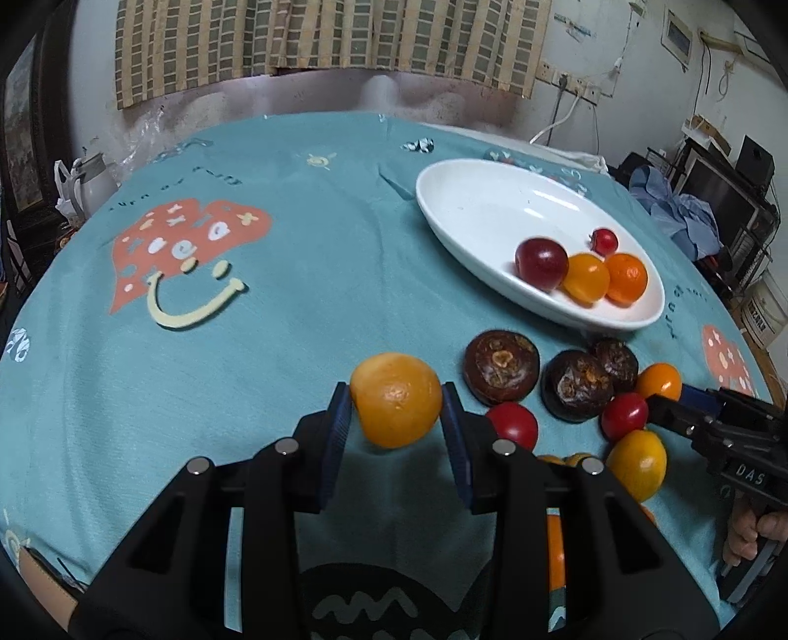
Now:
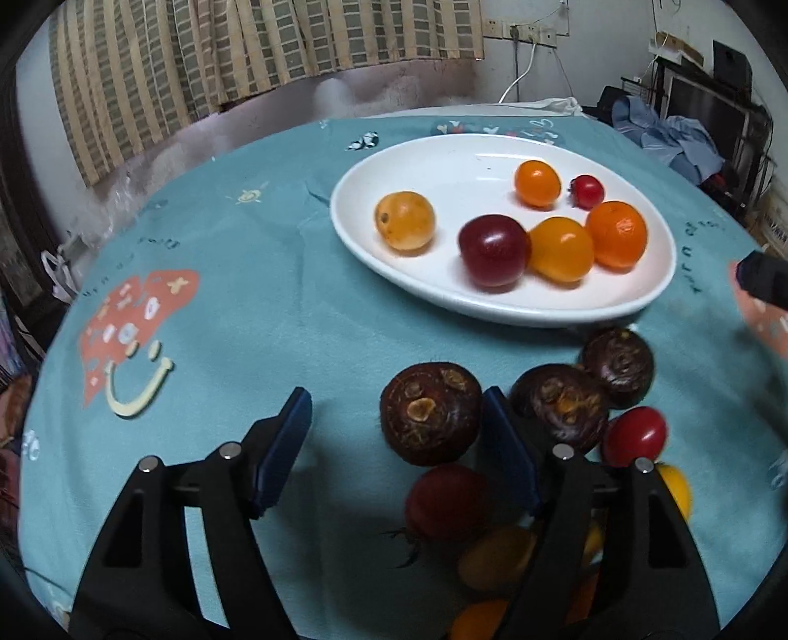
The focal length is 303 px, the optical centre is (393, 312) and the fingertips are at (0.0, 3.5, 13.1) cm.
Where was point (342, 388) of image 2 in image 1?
[420, 338]
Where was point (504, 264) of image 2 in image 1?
[548, 275]
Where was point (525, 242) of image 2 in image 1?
[566, 264]
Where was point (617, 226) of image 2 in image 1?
[628, 271]
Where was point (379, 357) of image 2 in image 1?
[451, 321]
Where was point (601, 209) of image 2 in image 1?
[616, 257]
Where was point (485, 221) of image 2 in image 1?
[542, 241]
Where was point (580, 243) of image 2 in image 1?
[601, 276]
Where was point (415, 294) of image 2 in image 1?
[483, 279]
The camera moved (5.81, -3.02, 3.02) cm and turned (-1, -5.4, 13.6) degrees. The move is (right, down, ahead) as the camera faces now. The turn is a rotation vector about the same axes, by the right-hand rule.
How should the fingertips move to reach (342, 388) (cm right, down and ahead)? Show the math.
In image 1: (420, 338)
Lens distortion: small
With the camera's turn undone = (420, 338) rotated by (1, 5.4, -13.6) degrees = (454, 322)
Parallax in x = 454 - 342 = 112 px
Pixels from centre = 454 - 393 = 61 px
Depth = (focal length · move right - pixels from centre · move ahead) / parallax = (303 · 5.81 - 61 · 3.02) / 112 = (1760.43 - 184.22) / 112 = 1576.21 / 112 = 14.1 cm
Right of the camera = (x - centre x) · depth / focal length = (342 - 393) · 14.1 / 303 = -2.4 cm
Down from the camera = (y - centre y) · depth / focal length = (388 - 312) · 14.1 / 303 = 3.5 cm
Offset = (right, down, depth) - fingertips = (-2.4, 3.5, 14.1) - (0.0, 3.5, 13.1) = (-2.4, 0.0, 1.0) cm
Would the fingertips close on that exact spot? maybe
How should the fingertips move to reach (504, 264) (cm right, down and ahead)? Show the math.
In image 1: (548, 275)
Lens distortion: too large to triangulate
Estimated depth ≈ 14.3 cm
Right of the camera ≈ 5.5 cm
Down from the camera ≈ -2.4 cm
Offset = (right, down, depth) - fingertips = (5.5, -2.4, 14.3) - (0.0, 3.5, 13.1) = (5.5, -5.9, 1.2) cm
Would the fingertips close on that exact spot? no
